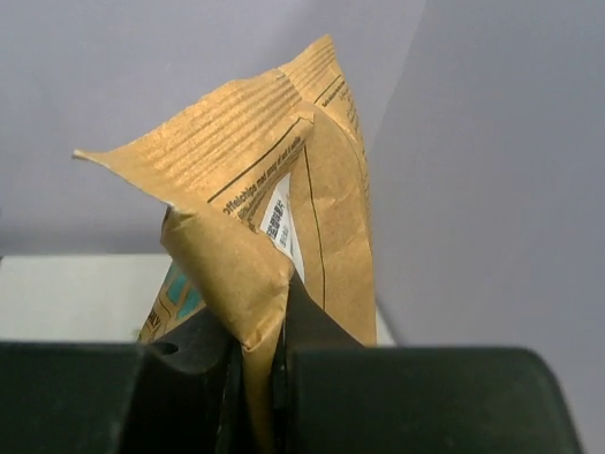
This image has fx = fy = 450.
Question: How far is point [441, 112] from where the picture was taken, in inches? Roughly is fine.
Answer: Somewhere near 29 in.

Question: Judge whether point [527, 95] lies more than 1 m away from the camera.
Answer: no

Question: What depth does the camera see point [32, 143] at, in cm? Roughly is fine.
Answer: 71 cm from the camera.

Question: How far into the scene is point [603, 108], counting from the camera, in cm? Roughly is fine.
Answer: About 50 cm from the camera.

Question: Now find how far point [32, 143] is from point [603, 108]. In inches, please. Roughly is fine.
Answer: Straight line: 32 in.

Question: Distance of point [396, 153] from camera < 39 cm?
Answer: no

